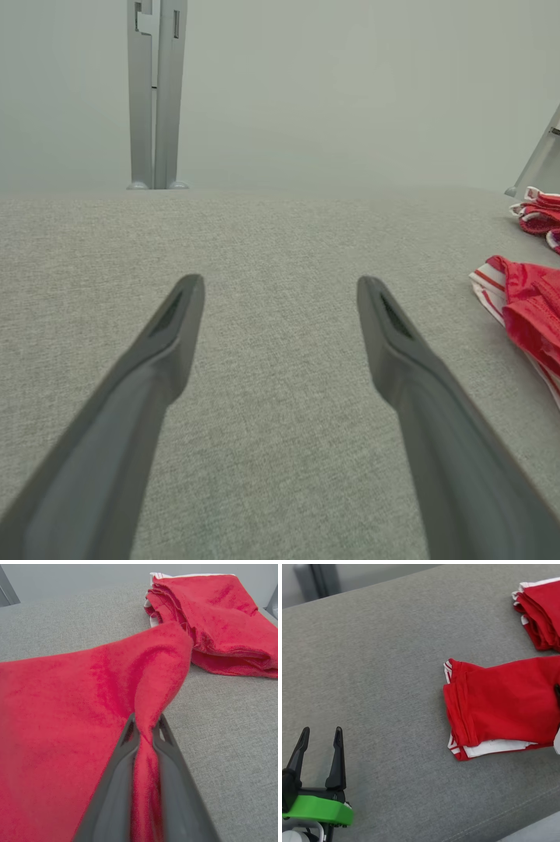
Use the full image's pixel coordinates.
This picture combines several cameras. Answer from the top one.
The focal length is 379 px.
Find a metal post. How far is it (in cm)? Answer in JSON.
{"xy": [156, 94], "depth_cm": 57.6}
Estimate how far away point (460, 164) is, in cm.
93.6
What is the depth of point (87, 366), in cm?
17.9
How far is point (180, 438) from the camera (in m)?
0.160
